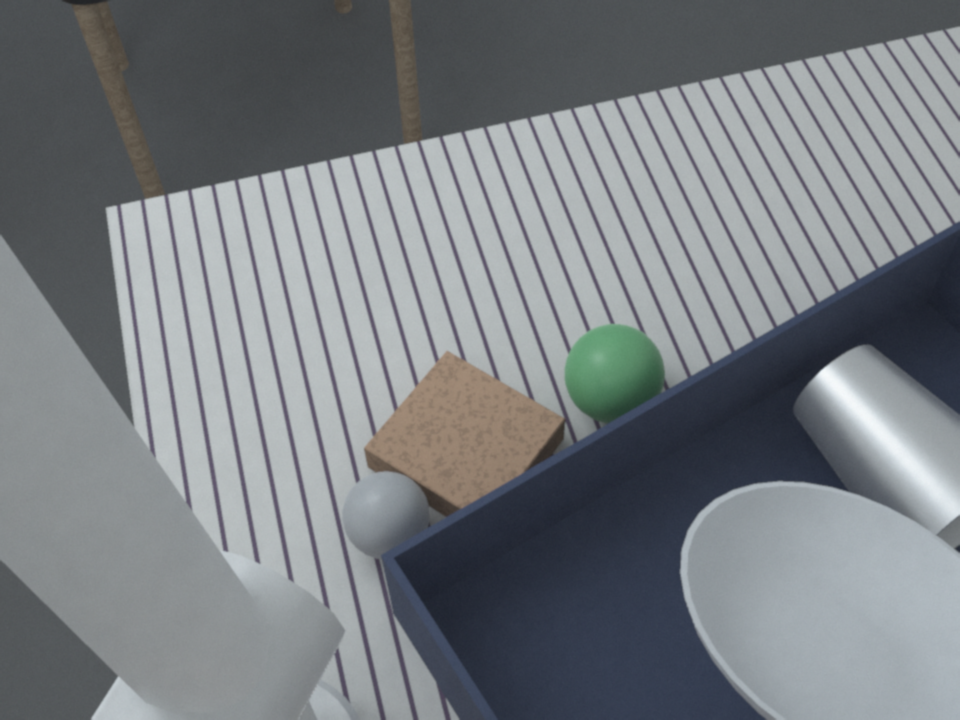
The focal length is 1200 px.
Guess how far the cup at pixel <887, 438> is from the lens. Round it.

0.61 m

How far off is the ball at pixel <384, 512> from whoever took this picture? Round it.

0.62 m

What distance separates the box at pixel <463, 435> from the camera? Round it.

0.67 m

